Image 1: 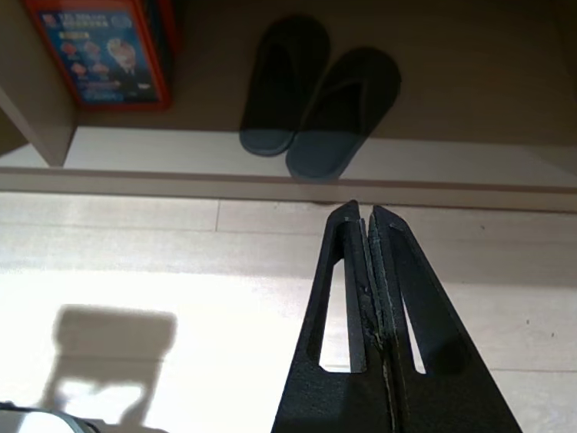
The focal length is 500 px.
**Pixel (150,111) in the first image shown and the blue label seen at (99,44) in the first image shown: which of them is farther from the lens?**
pixel (150,111) in the first image shown

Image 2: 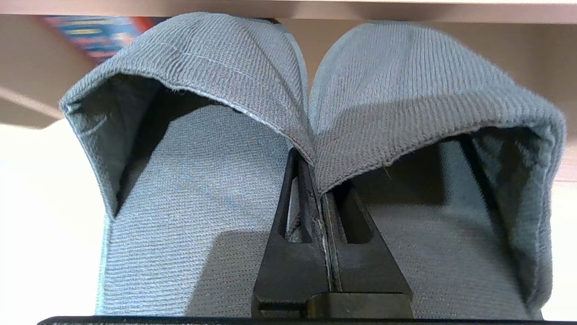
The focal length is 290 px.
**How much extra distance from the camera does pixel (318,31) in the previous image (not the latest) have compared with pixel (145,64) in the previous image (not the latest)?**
5.3in

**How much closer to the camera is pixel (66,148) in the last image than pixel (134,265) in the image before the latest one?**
5.7in

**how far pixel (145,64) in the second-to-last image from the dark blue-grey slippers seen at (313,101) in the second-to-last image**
9.7in

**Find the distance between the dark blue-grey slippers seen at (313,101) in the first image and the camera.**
30.7in

